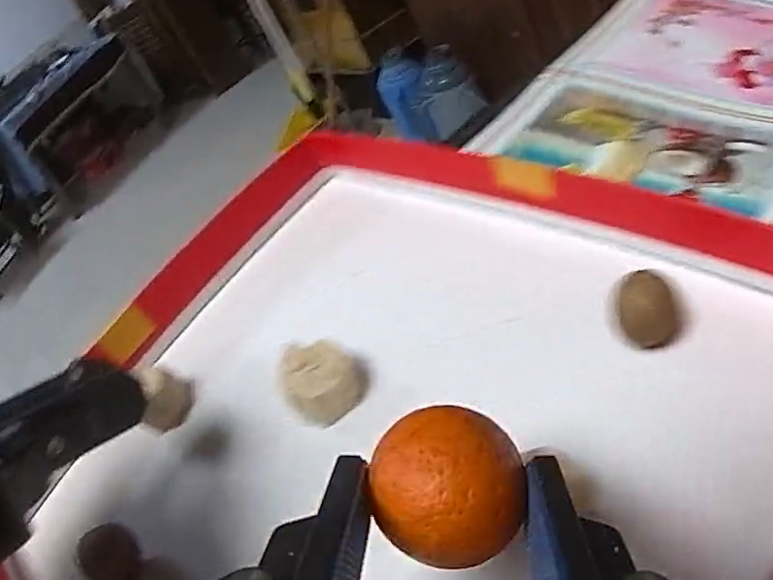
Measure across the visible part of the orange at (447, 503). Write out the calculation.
Real size ≈ 3.3 cm
Opposite edges: (447, 405), (447, 569)
Apparent size = 569 − 405 = 164 px
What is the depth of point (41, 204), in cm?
296.6
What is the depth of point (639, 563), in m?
0.14
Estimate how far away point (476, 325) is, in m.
0.21
